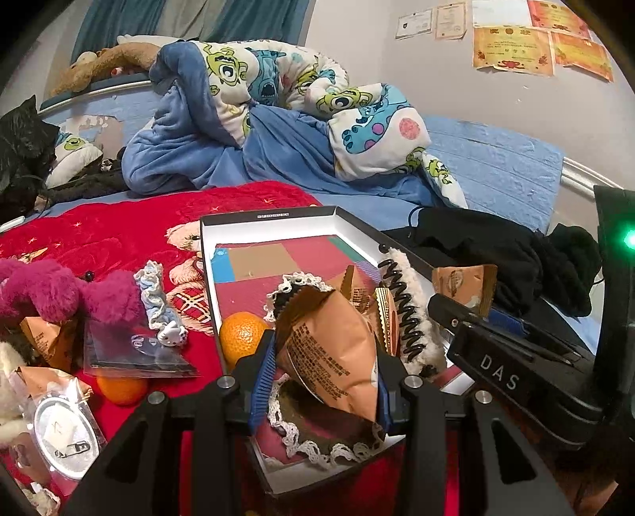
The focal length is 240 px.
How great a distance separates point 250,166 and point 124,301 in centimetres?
62.0

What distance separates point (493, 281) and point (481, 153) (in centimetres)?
82.8

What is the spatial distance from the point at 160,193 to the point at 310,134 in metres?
0.510

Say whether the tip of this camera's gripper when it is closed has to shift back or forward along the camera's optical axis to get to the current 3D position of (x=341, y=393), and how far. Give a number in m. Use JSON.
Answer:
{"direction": "back", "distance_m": 0.047}

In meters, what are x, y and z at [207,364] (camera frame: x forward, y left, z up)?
(0.149, 0.077, -0.065)

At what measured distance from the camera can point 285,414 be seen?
0.359 ft

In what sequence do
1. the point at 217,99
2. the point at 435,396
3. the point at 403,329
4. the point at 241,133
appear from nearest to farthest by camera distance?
the point at 435,396 < the point at 403,329 < the point at 217,99 < the point at 241,133

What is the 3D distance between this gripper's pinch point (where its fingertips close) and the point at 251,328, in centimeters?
3.8

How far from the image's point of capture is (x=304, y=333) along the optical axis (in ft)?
0.326

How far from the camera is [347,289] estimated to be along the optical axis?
0.575ft

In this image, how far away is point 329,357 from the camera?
0.090 m

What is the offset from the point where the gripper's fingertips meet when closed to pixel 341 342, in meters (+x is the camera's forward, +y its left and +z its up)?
(-0.041, -0.009, 0.008)

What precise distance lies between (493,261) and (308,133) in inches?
27.05

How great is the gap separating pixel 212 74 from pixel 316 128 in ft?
1.326

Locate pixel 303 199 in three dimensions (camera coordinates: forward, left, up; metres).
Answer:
(0.519, 0.033, 0.160)

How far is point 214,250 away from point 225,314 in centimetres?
11.6

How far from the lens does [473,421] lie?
0.054 meters

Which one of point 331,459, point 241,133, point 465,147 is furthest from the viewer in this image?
point 465,147

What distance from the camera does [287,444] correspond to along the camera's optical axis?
96 millimetres

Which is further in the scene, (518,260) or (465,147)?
(465,147)

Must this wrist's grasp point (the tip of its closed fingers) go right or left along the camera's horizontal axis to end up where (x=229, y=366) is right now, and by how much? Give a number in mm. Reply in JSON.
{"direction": "left", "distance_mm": 50}

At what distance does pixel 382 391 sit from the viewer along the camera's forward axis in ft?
0.241

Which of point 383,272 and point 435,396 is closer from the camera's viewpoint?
point 435,396

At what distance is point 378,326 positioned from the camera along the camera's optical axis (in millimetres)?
151

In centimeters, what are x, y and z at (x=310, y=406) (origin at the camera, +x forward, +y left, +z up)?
(11.6, 0.4, -7.2)

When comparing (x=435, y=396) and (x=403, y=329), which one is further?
(x=403, y=329)

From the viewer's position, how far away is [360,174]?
73.5 centimetres
